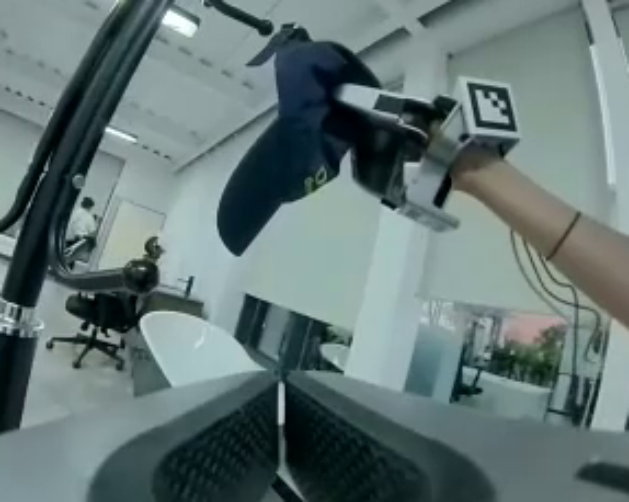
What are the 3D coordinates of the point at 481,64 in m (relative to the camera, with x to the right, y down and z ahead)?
(0.946, -0.994, 1.568)

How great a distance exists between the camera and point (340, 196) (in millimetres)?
2387

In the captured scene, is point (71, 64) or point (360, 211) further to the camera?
point (71, 64)

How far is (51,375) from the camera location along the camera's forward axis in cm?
190.6

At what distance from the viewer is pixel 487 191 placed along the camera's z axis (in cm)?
31.5

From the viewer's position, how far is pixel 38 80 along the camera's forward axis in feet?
10.620

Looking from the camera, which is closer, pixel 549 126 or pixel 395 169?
pixel 395 169

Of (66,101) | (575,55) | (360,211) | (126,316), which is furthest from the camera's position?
(126,316)

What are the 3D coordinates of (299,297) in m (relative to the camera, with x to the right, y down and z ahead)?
(-0.110, 0.342, 2.452)

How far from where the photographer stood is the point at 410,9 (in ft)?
5.329

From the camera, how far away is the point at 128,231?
3.836 m

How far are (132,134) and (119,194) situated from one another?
2.659 ft

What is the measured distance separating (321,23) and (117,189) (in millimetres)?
3221

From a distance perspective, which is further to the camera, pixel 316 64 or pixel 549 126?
pixel 549 126

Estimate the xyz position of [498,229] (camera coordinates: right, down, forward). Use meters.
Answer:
(0.792, -0.078, 1.349)

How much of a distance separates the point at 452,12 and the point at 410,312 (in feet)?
5.595

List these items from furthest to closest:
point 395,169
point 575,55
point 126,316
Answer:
point 126,316
point 575,55
point 395,169

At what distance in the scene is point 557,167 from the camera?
3.870 feet

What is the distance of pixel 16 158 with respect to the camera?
354.1cm

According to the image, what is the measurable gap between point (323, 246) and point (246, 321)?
48.76 inches

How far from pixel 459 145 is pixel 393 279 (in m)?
1.311

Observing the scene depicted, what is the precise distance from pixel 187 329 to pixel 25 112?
446.5 centimetres

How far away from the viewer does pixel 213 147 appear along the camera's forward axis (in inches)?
163.06
